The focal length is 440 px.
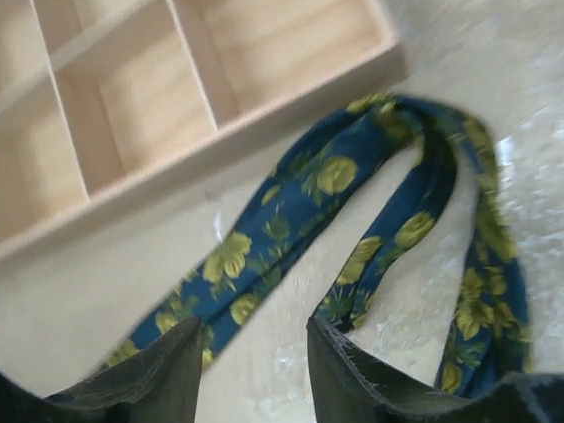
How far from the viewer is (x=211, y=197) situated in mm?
318

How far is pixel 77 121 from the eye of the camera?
0.315 meters

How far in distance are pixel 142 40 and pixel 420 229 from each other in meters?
0.241

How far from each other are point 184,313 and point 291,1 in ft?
0.751

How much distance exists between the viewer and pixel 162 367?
0.300ft

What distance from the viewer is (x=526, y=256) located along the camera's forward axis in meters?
0.244

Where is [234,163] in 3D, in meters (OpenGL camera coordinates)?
(-0.034, 0.034, -0.311)

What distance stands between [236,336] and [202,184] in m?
0.113

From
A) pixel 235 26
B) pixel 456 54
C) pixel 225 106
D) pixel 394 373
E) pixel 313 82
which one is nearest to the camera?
pixel 394 373

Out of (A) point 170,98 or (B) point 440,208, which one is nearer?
(B) point 440,208

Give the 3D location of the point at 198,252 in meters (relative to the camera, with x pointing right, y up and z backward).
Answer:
(-0.062, -0.031, -0.321)

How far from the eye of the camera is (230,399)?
1.009 feet

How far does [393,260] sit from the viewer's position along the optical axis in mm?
253

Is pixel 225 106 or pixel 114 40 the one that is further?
pixel 114 40

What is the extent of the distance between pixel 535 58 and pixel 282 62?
15.0 cm

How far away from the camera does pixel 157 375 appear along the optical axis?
8.6 centimetres

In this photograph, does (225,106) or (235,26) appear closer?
(225,106)

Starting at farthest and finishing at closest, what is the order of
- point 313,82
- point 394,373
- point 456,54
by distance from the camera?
point 456,54, point 313,82, point 394,373

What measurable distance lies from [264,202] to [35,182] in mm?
235

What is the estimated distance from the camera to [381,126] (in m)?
0.248

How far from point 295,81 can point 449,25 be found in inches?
3.86

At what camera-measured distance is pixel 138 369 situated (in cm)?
9.0

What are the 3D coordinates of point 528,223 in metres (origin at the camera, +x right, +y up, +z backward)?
(0.135, -0.007, -0.244)
